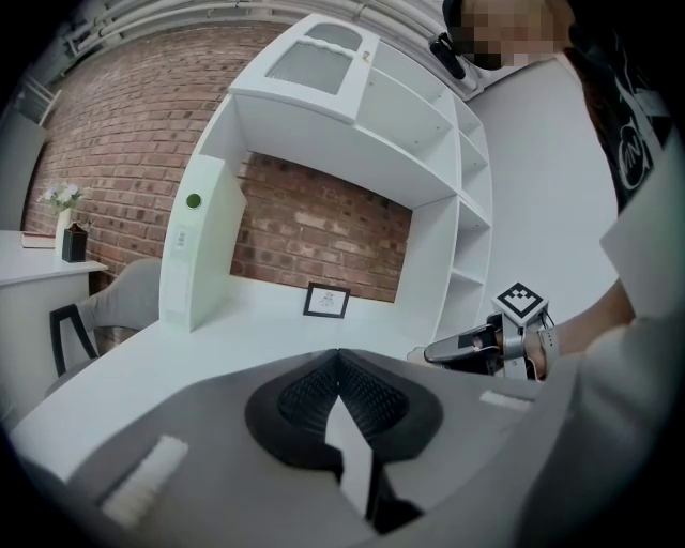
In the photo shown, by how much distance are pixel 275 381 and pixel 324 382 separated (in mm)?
36

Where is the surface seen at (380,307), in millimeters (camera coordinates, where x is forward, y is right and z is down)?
(647, 168, 151)

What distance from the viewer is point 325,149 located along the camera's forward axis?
40.4 centimetres

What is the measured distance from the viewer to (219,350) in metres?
0.22

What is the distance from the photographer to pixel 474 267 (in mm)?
587

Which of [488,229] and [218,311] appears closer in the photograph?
[218,311]

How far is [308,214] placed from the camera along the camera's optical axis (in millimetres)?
591

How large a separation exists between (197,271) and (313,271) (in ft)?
1.36

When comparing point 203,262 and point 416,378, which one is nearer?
point 416,378

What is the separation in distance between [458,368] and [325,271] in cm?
52.7

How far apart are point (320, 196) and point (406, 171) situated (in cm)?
32.7

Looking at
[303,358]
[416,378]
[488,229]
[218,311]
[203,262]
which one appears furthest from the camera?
[488,229]

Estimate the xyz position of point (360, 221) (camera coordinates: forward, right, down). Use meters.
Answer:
(0.666, 0.086, -0.214)

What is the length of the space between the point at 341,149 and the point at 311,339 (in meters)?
0.51

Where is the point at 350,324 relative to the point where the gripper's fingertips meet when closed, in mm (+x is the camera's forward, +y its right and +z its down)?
(417, 28, 128)

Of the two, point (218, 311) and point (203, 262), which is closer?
point (203, 262)

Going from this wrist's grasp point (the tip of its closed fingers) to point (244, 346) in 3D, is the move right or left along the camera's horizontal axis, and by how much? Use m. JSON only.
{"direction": "left", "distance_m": 0.183}

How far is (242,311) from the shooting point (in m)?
0.40

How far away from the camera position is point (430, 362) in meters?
0.20

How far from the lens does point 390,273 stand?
0.75 meters

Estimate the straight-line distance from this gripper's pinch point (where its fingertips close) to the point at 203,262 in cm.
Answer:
31.2

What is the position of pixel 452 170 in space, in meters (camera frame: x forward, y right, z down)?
(0.454, 0.402, -0.361)

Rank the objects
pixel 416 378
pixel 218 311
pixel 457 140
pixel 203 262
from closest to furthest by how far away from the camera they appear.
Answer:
pixel 416 378, pixel 203 262, pixel 218 311, pixel 457 140

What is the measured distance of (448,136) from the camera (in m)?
0.46

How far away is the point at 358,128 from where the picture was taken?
308 mm

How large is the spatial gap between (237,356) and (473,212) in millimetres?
800

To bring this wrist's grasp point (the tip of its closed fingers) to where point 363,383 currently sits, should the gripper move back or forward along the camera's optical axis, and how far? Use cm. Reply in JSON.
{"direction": "back", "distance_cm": 3.1}
